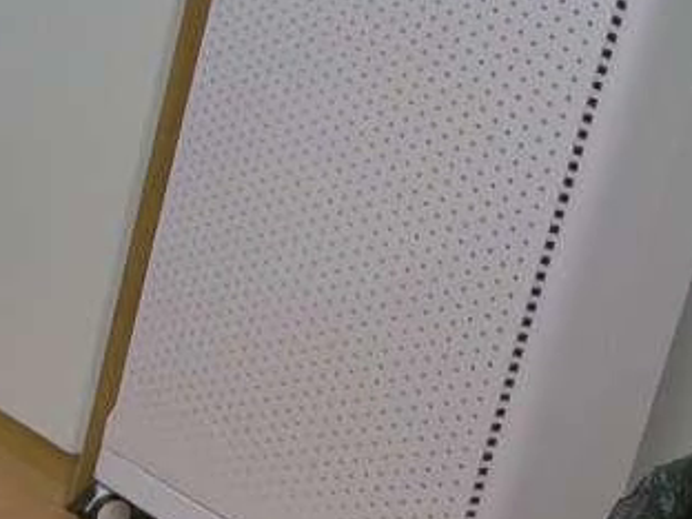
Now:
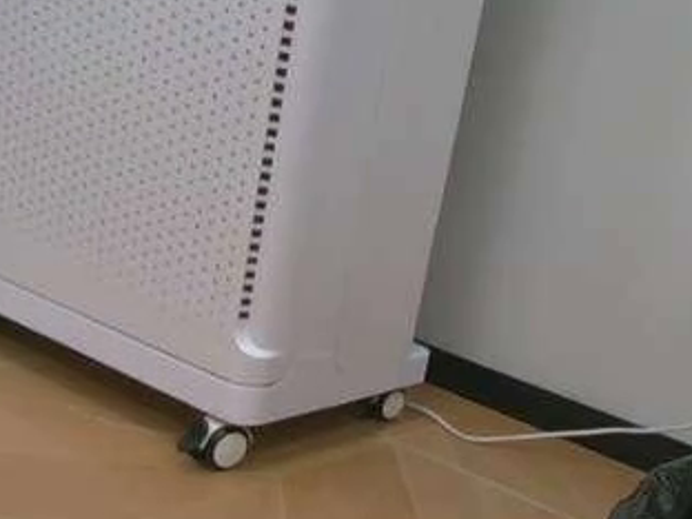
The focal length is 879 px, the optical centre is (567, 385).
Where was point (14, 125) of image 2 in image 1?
[219, 340]
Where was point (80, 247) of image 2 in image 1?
[274, 472]
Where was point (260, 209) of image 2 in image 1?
[486, 460]
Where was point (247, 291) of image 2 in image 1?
out of view
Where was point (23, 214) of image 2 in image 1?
[215, 430]
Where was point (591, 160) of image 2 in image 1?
out of view
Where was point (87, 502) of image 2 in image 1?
out of view
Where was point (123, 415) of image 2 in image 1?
out of view
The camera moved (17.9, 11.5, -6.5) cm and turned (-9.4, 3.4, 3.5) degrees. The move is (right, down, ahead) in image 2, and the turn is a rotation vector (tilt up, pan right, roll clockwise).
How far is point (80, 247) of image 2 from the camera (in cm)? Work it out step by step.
Match in image 1: (274, 472)
Lens distortion: small
Corrected for the turn = (274, 472) rotated by (9.4, -3.4, -3.5) degrees = (218, 347)
Shift in x = 218 − 80 = 138 px
Pixels from centre = 218 − 567 = -349 px
Depth = (focal length × move right − pixels from centre × move ahead) ÷ shift = (879 × 17.9 − (-349) × (-6.5)) ÷ 138 = (15734.1 − 2268.5) ÷ 138 = 13465.6 ÷ 138 = 97.6 cm
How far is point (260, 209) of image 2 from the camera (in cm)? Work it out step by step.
Match in image 1: (486, 460)
Lens distortion: small
Corrected for the turn = (486, 460) rotated by (9.4, -3.4, -3.5) degrees = (433, 322)
Shift in x = 433 − 260 = 173 px
Pixels from centre = 433 − 567 = -134 px
Depth = (focal length × move right − pixels from centre × move ahead) ÷ shift = (879 × 17.9 − (-134) × (-6.5)) ÷ 173 = (15734.1 − 871) ÷ 173 = 14863.1 ÷ 173 = 85.9 cm
